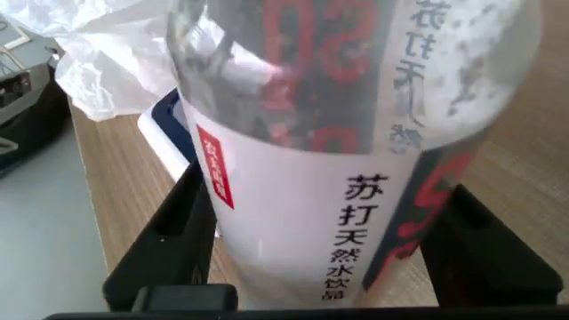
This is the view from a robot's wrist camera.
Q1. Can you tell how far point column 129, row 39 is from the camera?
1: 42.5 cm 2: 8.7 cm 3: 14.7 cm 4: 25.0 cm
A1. 4

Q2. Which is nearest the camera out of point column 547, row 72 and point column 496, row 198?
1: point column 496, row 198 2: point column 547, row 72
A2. 1

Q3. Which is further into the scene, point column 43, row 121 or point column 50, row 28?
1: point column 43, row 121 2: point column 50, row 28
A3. 1

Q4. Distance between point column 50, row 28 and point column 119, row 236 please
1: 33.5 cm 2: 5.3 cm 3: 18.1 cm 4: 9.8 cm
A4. 3

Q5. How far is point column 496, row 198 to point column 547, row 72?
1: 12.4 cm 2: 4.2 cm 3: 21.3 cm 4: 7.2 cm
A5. 1

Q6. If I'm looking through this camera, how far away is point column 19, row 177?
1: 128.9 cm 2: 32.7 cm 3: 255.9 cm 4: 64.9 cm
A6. 1

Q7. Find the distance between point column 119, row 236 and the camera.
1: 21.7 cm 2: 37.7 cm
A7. 1

